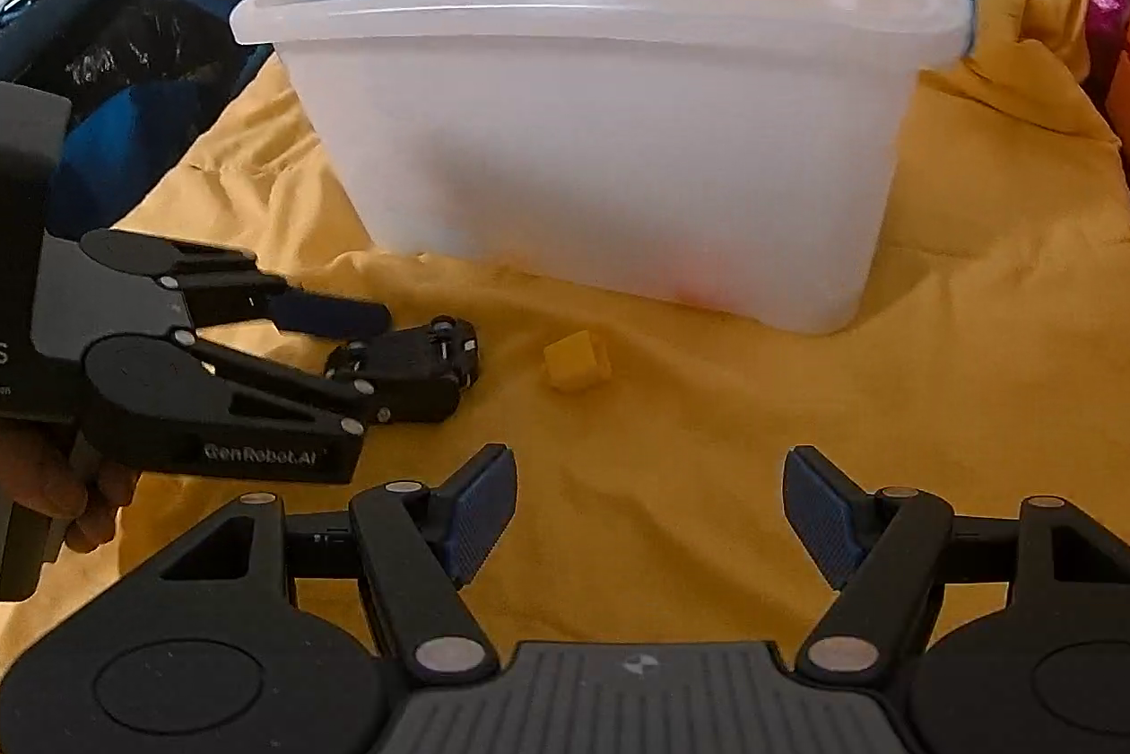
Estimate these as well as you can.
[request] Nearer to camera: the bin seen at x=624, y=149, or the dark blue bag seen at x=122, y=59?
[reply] the bin
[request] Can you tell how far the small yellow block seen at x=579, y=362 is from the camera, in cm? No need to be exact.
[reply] around 24cm
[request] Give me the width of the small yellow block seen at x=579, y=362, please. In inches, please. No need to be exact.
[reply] around 1in
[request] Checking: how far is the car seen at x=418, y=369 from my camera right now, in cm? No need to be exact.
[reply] around 24cm
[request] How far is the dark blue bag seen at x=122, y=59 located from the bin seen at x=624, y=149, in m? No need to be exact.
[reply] around 1.08m
